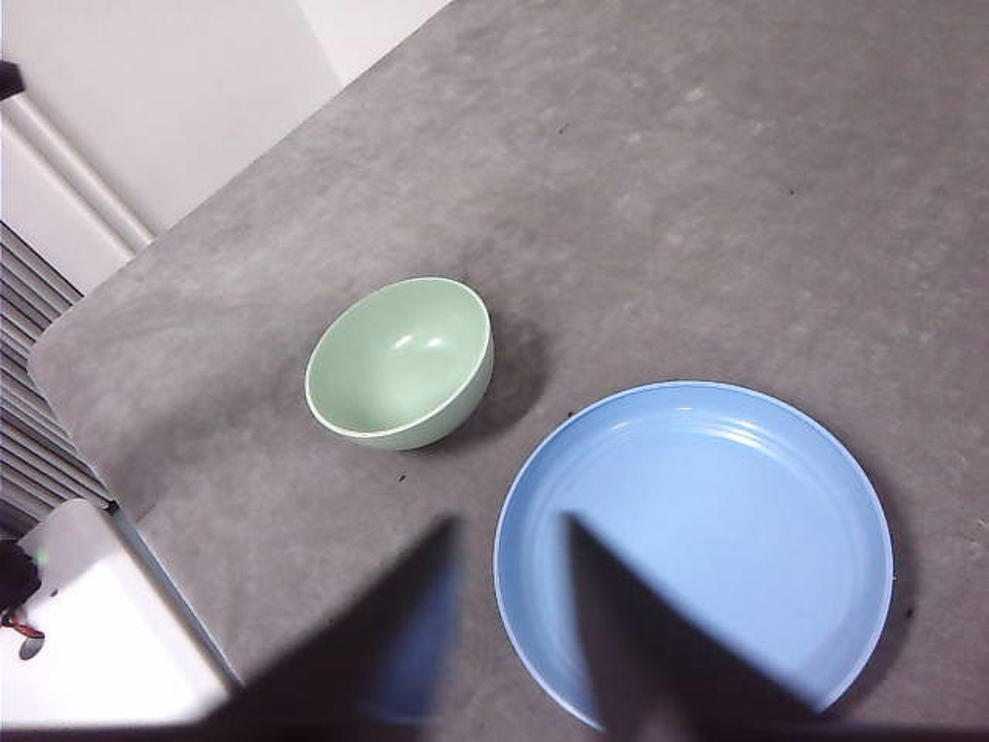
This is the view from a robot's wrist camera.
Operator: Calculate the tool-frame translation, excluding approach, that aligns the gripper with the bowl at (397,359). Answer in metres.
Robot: Go 0.083 metres left and 0.112 metres down.
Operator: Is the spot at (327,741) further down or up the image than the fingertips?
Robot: In the image, the spot at (327,741) appears further down.
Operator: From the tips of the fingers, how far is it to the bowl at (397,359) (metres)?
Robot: It measures 0.415 metres.
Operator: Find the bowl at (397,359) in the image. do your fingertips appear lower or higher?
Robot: The fingertips are lower in the image.
